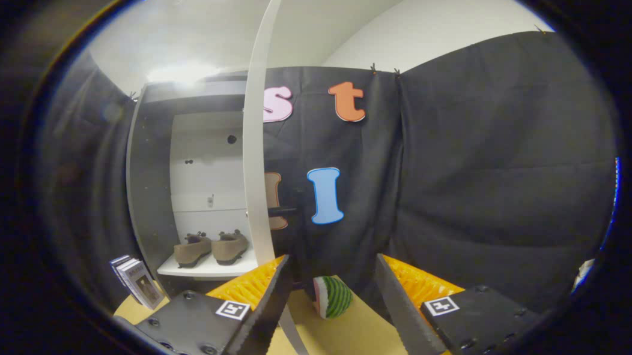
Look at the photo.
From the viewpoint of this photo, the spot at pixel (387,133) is 99 centimetres away.
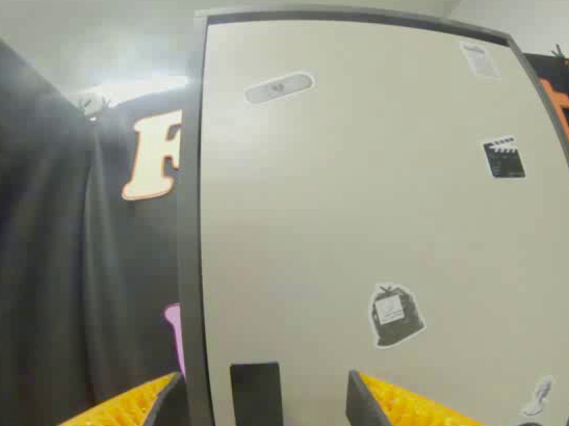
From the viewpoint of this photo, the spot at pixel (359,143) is 25 centimetres away.
